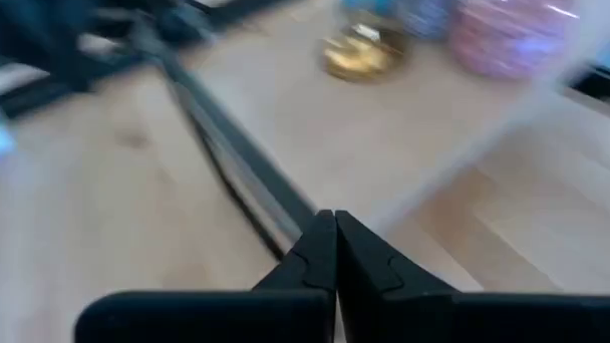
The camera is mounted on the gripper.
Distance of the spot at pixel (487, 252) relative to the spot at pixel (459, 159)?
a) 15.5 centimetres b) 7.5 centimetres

a

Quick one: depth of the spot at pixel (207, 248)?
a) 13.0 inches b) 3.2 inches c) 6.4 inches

a

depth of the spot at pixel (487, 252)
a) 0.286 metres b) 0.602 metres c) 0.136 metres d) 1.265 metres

a

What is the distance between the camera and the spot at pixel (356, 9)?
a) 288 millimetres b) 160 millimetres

a

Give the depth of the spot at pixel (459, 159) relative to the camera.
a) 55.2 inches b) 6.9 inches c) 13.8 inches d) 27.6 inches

b

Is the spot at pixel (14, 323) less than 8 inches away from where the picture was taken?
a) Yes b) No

b

